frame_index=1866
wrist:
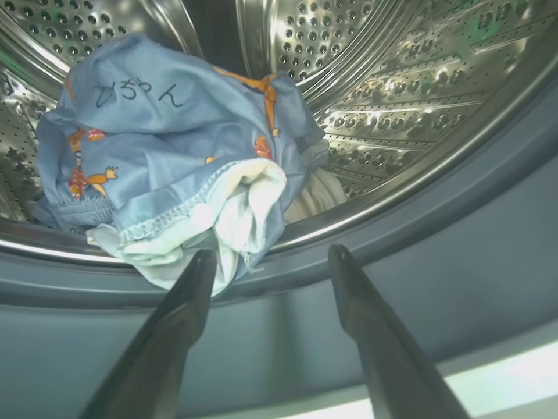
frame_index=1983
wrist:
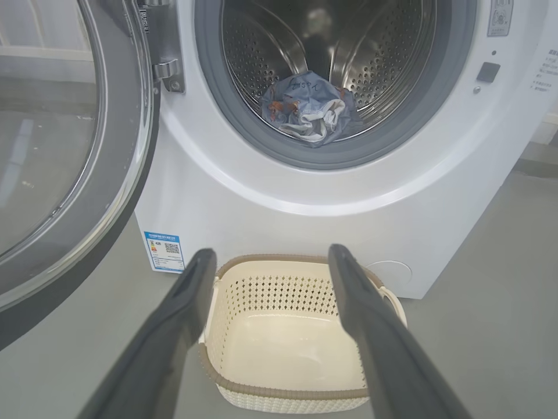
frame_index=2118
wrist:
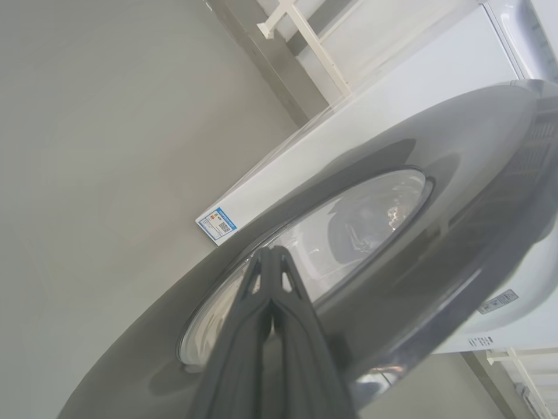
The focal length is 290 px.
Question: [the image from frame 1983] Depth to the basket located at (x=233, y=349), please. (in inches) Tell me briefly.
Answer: Roughly 20.0 in from the viewpoint.

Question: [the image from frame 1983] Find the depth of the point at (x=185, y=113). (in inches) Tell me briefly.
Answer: The camera is 15.6 in from the point at (x=185, y=113).

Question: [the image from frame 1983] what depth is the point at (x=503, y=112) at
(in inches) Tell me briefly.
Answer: About 14.0 in.

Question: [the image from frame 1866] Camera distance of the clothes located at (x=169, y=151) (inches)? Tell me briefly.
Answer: Around 4.8 in.

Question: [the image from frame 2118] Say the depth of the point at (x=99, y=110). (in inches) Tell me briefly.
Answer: About 26.8 in from the camera.

